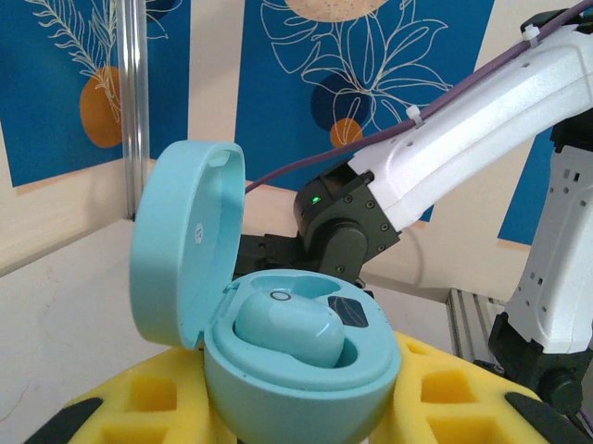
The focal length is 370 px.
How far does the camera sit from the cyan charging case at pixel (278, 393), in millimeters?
Approximately 57 millimeters.
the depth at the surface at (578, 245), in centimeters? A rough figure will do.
Approximately 31 centimeters.
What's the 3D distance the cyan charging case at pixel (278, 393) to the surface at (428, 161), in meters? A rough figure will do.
Approximately 0.23 meters.
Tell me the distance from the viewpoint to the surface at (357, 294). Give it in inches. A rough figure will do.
Approximately 4 inches.
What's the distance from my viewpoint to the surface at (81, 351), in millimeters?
Approximately 460 millimeters.
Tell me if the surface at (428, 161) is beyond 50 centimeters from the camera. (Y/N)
N.
